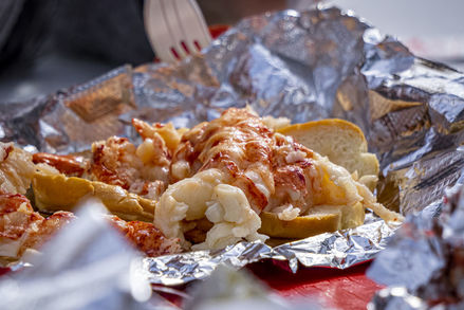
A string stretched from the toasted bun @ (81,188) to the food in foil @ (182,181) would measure two inches.
